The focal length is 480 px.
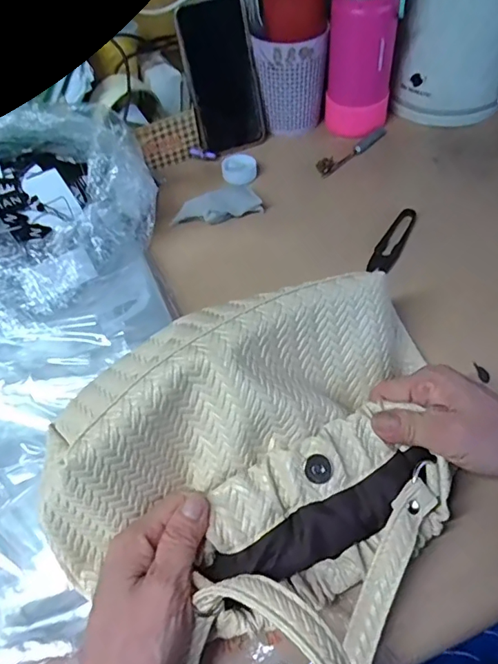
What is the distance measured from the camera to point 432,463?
31.5cm

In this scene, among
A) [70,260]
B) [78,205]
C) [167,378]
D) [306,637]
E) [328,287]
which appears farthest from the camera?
[78,205]

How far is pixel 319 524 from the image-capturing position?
0.30m

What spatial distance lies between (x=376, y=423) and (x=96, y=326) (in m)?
0.26

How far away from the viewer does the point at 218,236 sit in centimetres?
52.9

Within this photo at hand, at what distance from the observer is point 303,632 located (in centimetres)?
22.9

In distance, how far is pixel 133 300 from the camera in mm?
453

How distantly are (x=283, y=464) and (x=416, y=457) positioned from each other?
91mm

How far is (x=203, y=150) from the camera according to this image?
1.938 feet

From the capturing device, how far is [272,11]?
1.738 feet

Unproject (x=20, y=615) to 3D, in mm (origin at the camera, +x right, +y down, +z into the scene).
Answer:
(-147, 181, 317)

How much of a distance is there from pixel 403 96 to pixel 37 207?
0.47 m

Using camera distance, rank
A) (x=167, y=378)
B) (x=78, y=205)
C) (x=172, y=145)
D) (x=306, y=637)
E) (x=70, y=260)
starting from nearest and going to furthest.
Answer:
(x=306, y=637) → (x=167, y=378) → (x=70, y=260) → (x=78, y=205) → (x=172, y=145)

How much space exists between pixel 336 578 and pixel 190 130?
50.6 cm

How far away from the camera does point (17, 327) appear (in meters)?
0.41

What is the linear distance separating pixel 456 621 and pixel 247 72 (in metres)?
0.57

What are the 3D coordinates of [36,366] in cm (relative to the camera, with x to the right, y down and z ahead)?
(-17.6, 2.8, 40.0)

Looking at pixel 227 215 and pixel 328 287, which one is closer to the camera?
pixel 328 287

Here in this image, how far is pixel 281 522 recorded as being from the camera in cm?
30.4

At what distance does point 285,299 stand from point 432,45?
1.369 feet

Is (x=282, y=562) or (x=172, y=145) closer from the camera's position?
(x=282, y=562)

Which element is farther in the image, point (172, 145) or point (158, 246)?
point (172, 145)

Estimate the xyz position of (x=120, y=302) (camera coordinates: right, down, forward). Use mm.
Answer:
(-121, -28, 451)
